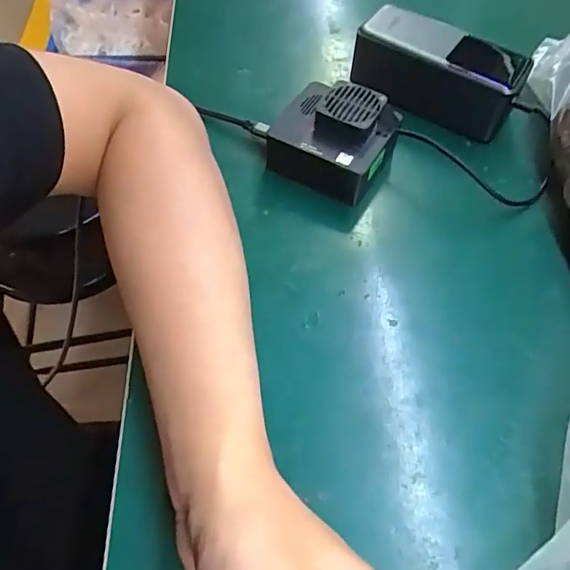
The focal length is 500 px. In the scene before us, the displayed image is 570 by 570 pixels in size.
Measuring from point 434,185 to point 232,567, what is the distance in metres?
0.315

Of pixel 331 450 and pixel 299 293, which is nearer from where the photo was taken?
pixel 331 450

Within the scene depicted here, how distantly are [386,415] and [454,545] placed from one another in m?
0.069

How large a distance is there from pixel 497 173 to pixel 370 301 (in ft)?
0.532

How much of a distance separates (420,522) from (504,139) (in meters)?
0.290

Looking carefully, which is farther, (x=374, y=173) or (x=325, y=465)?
(x=374, y=173)

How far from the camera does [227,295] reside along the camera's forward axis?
24.0 centimetres

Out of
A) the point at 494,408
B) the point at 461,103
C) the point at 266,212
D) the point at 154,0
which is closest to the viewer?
the point at 494,408

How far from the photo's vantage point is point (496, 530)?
250mm

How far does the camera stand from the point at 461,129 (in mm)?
403

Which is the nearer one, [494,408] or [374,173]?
[494,408]

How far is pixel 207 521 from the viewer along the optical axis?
0.186m

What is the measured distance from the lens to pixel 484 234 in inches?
14.46

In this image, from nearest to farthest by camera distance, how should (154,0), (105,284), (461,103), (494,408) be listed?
(494,408) < (461,103) < (105,284) < (154,0)

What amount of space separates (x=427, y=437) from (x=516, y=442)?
0.162ft

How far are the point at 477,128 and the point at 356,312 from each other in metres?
0.196

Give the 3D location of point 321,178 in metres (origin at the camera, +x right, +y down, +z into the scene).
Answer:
(0.026, -0.076, 0.358)

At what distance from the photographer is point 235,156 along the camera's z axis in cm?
38.3

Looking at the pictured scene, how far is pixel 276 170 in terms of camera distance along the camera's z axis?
0.373m

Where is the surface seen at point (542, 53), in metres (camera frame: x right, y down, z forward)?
(0.231, -0.208, 0.448)

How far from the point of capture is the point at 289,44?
2.155 feet

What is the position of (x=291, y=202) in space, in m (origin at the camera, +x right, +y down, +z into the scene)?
(0.005, -0.060, 0.362)

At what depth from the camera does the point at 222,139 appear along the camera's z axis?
1.282 feet
